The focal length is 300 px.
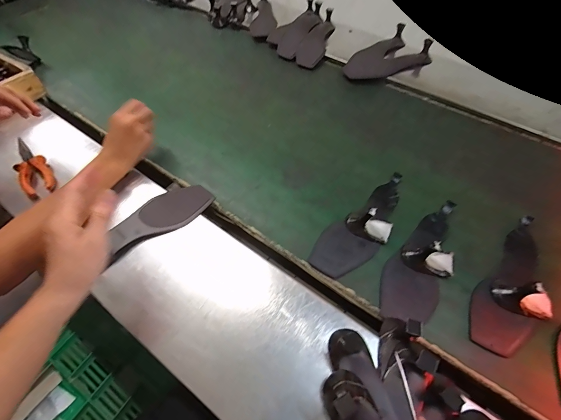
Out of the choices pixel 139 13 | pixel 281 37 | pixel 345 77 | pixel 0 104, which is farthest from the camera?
pixel 139 13

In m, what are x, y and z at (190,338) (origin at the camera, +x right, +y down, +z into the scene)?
(-0.126, 0.179, 0.415)

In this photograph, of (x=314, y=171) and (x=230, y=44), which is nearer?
(x=314, y=171)

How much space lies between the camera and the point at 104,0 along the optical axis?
115.8cm

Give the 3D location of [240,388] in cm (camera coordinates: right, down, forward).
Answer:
(-5.0, 22.7, 37.8)

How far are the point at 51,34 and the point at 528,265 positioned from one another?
1453 mm

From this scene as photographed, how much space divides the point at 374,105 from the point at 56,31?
3.624 ft

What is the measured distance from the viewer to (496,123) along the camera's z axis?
27.03 inches

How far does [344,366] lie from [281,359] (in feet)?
0.27

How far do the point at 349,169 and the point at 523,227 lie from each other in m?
0.32

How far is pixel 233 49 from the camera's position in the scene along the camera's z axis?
0.89 m

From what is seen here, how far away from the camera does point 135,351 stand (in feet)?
1.98

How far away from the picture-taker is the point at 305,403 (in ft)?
1.19

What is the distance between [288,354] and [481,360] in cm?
26.6

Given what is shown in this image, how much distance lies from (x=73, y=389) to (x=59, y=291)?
0.40m

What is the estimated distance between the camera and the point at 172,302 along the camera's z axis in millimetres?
439

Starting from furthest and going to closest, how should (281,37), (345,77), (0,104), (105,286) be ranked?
(281,37), (345,77), (0,104), (105,286)

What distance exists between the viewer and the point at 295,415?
14.04 inches

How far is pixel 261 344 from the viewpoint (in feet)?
1.32

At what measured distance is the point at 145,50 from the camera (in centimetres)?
90.1

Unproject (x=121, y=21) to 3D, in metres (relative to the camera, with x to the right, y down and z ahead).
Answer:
(-0.553, -0.656, 1.032)

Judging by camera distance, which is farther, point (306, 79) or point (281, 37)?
point (281, 37)

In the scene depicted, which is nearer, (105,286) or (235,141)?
(105,286)
